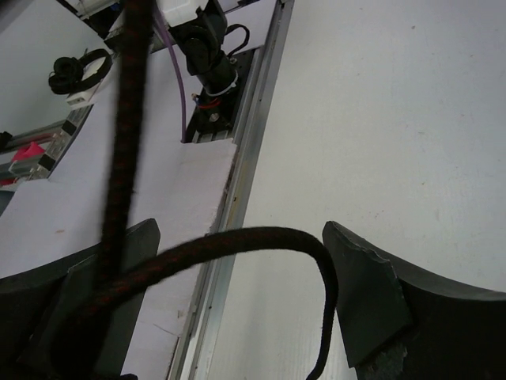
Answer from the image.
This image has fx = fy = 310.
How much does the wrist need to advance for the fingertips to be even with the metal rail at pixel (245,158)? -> 24.7 cm from the fingertips.
